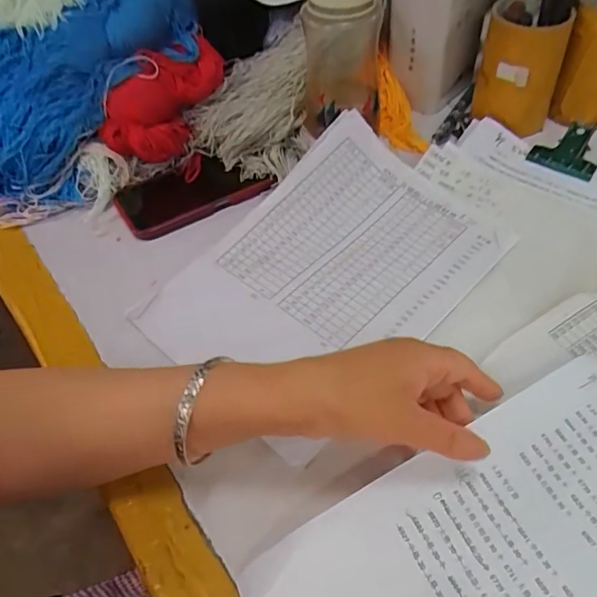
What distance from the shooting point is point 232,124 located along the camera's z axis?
1.814ft

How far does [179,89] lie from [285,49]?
4.73 inches

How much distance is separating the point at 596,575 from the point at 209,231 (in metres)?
0.423

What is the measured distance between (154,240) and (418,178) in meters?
0.275

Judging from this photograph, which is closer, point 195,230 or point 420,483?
point 420,483

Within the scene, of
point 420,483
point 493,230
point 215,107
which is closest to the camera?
point 420,483

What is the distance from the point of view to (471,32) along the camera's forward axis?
592 mm

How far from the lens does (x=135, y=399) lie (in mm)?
302

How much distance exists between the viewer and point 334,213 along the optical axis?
1.653 feet

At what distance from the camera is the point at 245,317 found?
451 millimetres

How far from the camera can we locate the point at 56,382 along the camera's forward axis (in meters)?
0.321

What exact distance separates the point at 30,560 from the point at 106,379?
34.04 inches

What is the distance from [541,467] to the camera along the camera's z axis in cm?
32.9

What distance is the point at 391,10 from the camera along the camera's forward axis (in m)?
0.568

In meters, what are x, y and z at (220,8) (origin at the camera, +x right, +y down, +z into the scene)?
(-0.088, -0.334, 0.614)

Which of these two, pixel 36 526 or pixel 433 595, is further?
pixel 36 526

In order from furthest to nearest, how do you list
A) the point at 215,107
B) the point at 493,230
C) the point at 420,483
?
the point at 215,107 > the point at 493,230 > the point at 420,483

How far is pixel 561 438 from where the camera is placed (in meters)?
0.339

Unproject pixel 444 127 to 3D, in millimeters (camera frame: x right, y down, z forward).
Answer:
(172, -199, 594)

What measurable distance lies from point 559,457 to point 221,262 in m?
0.326

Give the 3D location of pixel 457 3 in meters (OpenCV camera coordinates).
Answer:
(0.168, -0.308, 0.538)

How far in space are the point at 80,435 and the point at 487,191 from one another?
42.7cm

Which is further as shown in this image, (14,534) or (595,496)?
(14,534)
